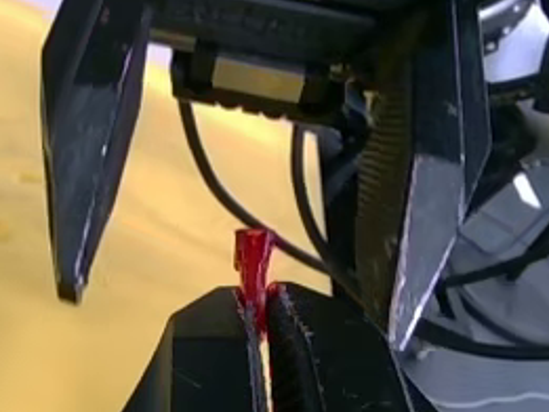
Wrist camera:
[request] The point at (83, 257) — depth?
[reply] Approx. 12.4 cm
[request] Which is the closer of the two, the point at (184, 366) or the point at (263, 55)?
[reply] The point at (184, 366)
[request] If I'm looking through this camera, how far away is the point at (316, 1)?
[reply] Approx. 16.5 cm
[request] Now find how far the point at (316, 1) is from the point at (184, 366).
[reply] Approx. 10.7 cm
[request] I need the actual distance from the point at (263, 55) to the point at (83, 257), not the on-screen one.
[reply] Approx. 7.0 cm
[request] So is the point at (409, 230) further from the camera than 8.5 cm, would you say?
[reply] Yes
